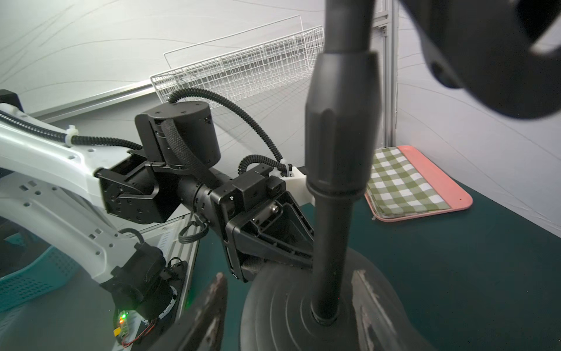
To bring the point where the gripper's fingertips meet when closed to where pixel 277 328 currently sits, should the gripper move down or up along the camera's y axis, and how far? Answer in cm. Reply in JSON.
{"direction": "down", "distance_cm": 4.4}

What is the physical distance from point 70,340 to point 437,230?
83.1 cm

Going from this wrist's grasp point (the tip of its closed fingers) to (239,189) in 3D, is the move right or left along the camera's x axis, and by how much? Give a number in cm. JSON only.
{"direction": "left", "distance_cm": 4.3}

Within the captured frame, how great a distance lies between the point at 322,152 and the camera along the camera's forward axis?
0.070 m

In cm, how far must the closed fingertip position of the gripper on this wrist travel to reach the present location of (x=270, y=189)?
10.6

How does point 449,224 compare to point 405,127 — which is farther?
point 405,127

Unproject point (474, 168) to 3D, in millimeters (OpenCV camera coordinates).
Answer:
(462, -8, 480)

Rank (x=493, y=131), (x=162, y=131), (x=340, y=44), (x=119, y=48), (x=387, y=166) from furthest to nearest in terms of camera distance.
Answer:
(x=387, y=166), (x=119, y=48), (x=493, y=131), (x=162, y=131), (x=340, y=44)

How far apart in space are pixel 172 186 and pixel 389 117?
698 mm

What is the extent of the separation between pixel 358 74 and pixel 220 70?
0.568 metres

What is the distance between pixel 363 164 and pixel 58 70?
28.43 inches

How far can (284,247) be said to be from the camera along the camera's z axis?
16.1cm

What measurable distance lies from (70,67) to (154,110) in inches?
19.12

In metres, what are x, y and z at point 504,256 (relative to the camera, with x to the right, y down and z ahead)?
(0.403, 0.146, 0.360)

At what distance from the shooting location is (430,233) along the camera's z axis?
1.419 feet

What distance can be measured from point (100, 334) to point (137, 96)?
20.15 inches

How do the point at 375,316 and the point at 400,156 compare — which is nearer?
the point at 375,316

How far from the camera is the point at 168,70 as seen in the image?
0.513 metres

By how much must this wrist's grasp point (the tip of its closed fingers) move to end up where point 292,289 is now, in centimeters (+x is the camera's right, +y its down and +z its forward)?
(0.5, 3.0, 4.9)

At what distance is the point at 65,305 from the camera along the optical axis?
50.0 cm

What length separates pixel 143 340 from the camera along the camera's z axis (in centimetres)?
37.7

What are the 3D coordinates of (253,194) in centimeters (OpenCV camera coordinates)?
(-3.0, 2.0, 18.7)

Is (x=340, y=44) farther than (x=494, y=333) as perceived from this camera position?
No

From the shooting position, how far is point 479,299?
0.320 m

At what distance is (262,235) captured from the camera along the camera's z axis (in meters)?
0.166

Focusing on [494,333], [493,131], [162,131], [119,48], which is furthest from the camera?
[119,48]

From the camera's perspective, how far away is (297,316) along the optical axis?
0.430 ft
